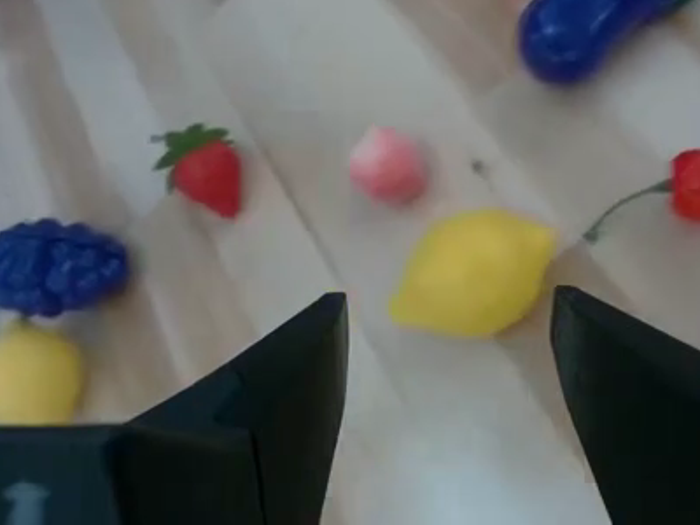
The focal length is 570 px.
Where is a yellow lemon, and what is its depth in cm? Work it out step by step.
Pixel: (475, 270)
Edge pixels: (451, 335), (501, 208)
Apparent span = √((501 - 451)² + (335 - 208)²) = 136 px
Actual span ≈ 4.8 cm
Depth = focal length · actual span / apparent span = 570 · 4.8 / 136 = 20.1 cm
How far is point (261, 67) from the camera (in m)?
0.298
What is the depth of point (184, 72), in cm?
31.9
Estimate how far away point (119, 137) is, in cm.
32.5
